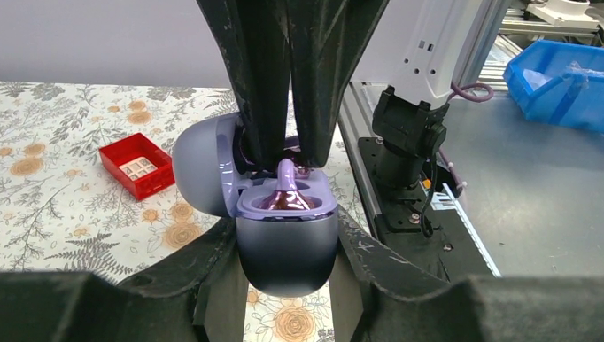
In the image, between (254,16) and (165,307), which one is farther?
(254,16)

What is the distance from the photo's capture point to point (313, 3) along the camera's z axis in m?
0.10

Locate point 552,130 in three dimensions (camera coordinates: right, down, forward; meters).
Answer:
(0.478, -0.077, 0.730)

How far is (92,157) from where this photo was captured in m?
0.55

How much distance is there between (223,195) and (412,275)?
0.169 feet

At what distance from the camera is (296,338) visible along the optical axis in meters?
0.38

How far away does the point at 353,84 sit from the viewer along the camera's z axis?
801 mm

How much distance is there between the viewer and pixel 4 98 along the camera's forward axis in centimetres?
64.8

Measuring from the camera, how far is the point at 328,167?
1.926 feet

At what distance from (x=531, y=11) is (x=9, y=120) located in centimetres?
146.6

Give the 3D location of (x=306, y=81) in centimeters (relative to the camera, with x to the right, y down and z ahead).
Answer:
(0.1, -2.5, 10.9)

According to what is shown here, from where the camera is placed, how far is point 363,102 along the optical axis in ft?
2.46

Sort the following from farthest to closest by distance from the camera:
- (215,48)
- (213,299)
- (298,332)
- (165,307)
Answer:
(215,48)
(298,332)
(213,299)
(165,307)

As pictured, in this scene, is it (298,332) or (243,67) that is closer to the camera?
(243,67)

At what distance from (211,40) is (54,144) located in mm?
328

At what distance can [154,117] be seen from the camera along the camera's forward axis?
0.64m

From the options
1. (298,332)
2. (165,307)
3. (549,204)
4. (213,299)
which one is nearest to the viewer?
(165,307)

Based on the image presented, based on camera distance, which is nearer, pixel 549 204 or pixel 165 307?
pixel 165 307

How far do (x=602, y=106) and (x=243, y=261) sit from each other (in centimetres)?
84.3

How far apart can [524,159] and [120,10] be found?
0.75 m

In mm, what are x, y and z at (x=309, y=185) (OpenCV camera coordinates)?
(2, 4, 109)

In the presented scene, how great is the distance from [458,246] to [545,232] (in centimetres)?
13.8

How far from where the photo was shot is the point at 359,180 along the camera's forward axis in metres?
0.57
